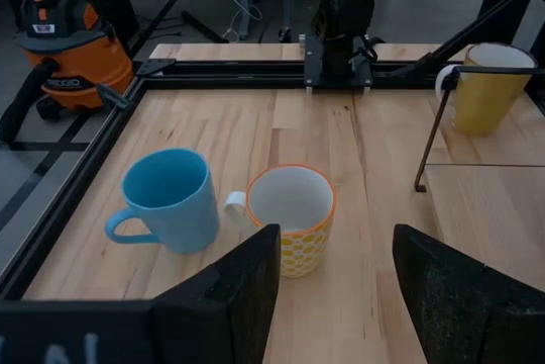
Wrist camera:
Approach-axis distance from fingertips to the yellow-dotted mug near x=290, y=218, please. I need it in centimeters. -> About 21.2 centimeters.
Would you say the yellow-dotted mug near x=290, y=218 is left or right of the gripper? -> Left.
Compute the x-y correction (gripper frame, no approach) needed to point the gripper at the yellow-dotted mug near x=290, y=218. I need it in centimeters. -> Left by 3.5 centimeters and down by 9.3 centimeters.
